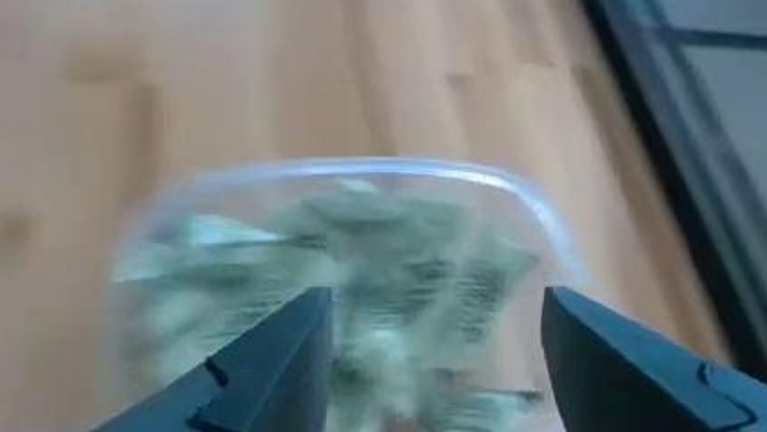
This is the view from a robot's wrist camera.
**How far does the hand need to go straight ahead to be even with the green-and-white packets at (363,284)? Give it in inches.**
2.8in.

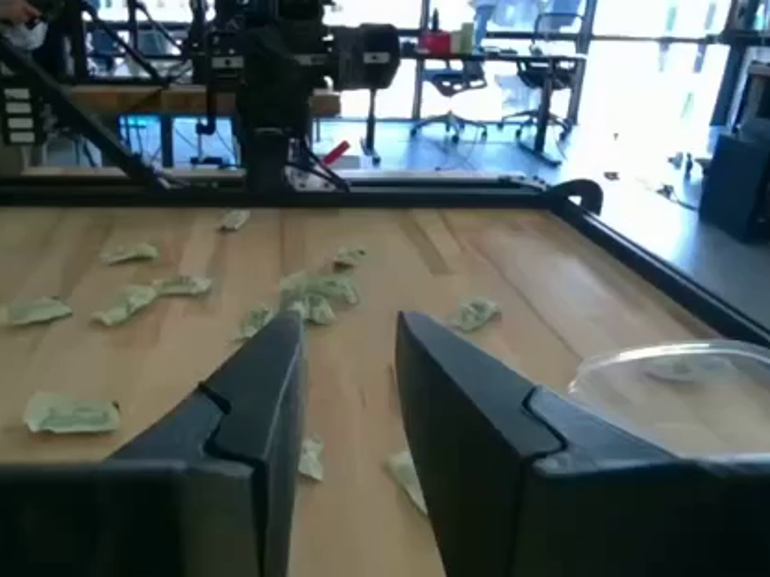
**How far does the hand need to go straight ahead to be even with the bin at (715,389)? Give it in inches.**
9.8in.

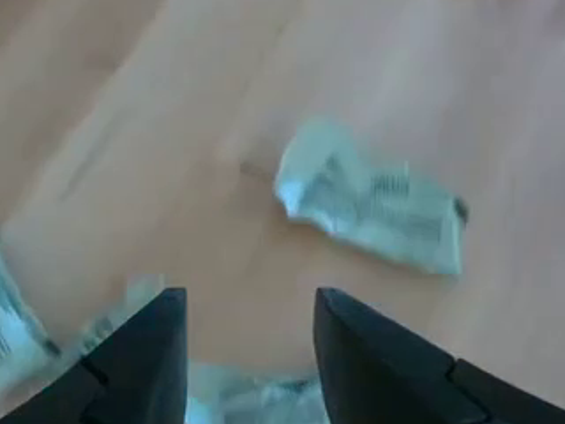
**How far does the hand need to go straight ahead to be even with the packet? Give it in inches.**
0.9in.

